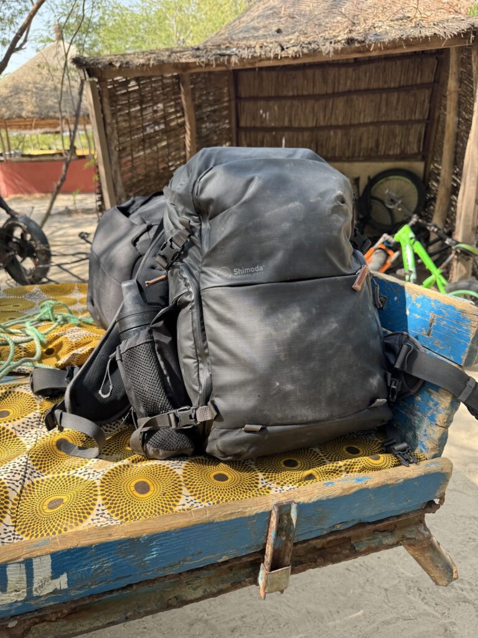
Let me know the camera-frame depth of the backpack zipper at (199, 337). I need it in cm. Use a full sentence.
The camera is separated from the backpack zipper at (199, 337) by 117.0 centimeters.

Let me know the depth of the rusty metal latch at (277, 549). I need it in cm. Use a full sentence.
The camera is separated from the rusty metal latch at (277, 549) by 110.7 centimeters.

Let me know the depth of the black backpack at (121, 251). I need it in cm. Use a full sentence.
The camera is separated from the black backpack at (121, 251) by 144.7 centimeters.

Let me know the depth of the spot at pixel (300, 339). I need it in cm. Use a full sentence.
The camera is separated from the spot at pixel (300, 339) by 113.9 centimeters.

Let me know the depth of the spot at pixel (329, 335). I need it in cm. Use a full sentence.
The camera is separated from the spot at pixel (329, 335) by 115.2 centimeters.

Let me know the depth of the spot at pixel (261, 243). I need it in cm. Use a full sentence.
The camera is separated from the spot at pixel (261, 243) by 115.1 centimeters.

